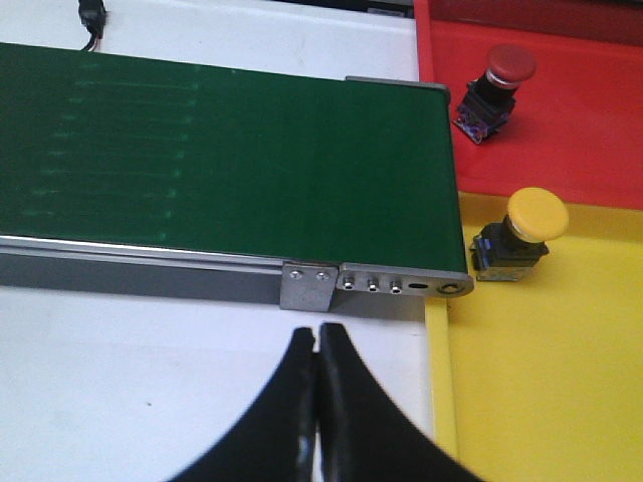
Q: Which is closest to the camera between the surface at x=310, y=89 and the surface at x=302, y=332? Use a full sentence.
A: In the comparison between the surface at x=310, y=89 and the surface at x=302, y=332, the closer to the camera is the surface at x=302, y=332.
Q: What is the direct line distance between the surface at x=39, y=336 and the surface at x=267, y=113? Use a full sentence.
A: From the surface at x=39, y=336 to the surface at x=267, y=113 it is 20.5 centimetres.
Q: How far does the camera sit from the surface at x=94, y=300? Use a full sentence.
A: In camera coordinates, the surface at x=94, y=300 has a depth of 33.2 centimetres.
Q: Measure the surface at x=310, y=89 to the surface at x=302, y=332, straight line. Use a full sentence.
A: The surface at x=302, y=332 lies at a distance from the surface at x=310, y=89 of about 27.0 centimetres.
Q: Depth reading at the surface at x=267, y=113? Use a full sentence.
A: From where the picture was taken, the surface at x=267, y=113 is about 33.5 centimetres away.
